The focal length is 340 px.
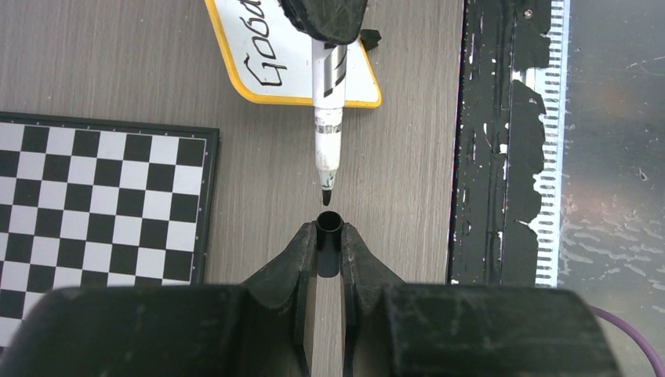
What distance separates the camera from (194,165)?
0.427 metres

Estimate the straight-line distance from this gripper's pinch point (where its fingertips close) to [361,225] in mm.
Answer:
286

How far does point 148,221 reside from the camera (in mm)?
426

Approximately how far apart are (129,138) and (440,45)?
420 mm

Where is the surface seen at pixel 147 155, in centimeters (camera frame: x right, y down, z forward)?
(-23.7, -4.5, 43.2)

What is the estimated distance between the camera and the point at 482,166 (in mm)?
425

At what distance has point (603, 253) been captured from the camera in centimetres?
40.8

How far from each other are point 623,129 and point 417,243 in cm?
29.1

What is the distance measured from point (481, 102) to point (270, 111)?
0.894 feet

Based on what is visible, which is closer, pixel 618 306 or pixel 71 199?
pixel 618 306

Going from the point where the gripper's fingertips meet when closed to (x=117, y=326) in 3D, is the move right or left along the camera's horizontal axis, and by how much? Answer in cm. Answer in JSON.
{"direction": "left", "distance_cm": 1.7}

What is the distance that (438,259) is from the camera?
0.423m

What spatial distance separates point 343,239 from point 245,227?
338mm

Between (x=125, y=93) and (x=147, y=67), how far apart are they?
0.155 feet

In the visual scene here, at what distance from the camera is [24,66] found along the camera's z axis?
47.0 cm

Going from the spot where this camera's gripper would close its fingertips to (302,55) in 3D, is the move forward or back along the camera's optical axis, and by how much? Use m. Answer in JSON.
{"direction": "forward", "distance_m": 0.180}

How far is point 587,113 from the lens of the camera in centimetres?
42.0

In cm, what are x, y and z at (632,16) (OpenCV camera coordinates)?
(37.8, -22.0, 42.4)

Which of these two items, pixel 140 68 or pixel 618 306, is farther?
pixel 140 68

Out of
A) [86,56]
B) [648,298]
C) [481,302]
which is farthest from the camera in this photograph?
[86,56]

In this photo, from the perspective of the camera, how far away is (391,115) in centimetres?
43.7

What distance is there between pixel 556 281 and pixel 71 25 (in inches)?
28.61

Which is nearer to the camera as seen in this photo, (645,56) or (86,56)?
(645,56)

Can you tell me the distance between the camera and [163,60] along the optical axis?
0.459m

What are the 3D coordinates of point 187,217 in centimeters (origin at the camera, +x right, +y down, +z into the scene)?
(-18.1, 3.4, 42.4)

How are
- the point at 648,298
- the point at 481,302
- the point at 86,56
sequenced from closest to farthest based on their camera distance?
the point at 481,302 < the point at 648,298 < the point at 86,56

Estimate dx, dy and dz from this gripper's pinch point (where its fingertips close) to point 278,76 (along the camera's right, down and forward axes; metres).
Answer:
(-0.044, -0.117, 0.146)
